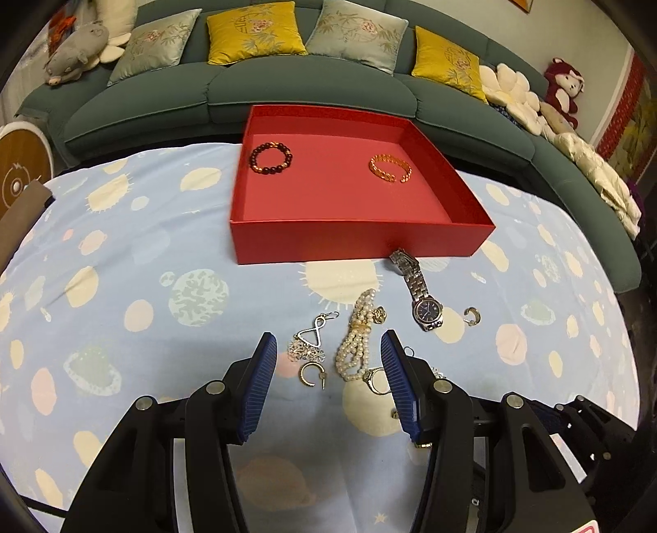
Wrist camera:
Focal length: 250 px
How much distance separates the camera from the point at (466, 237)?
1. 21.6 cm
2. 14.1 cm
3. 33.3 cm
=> 1. 21.6 cm
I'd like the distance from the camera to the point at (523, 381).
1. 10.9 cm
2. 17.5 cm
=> 2. 17.5 cm
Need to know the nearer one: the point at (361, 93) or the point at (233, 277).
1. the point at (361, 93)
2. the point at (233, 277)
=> 2. the point at (233, 277)
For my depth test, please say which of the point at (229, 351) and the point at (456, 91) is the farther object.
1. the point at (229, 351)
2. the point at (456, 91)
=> 2. the point at (456, 91)
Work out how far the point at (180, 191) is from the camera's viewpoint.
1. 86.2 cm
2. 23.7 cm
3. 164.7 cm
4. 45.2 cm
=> 2. 23.7 cm
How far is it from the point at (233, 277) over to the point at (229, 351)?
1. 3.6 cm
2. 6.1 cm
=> 2. 6.1 cm
